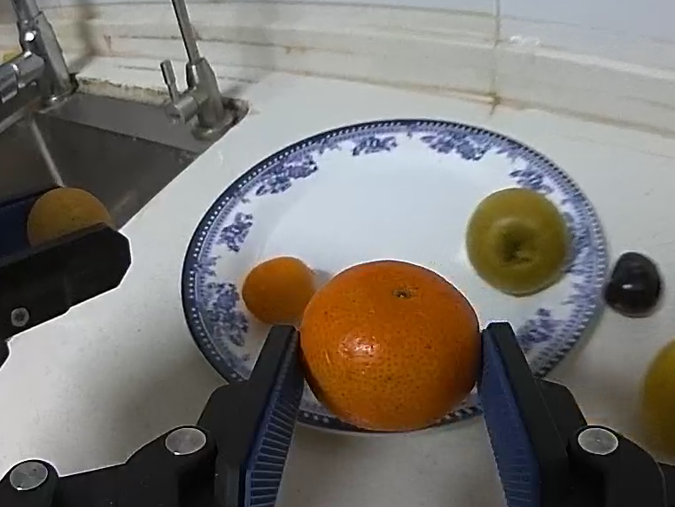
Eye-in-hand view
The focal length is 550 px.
Stretching a string straight from the camera to each, which of the large orange at <391, 342> or the green apple needs more string?
the green apple

Which direction, right or left in the image, do you nudge the green apple to move it farther from the large orange at <391, 342>?
right

To narrow the gap between the green apple and the small mandarin at <278, 287> by nudging only the small mandarin at <278, 287>, which side of the small mandarin at <278, 287> do you touch, left or right, in the camera's view?
left

If the arm picks up objects in order from the right of the image to the left, which does it grab first, the large orange at <391, 342> or the small mandarin at <278, 287>?
the large orange

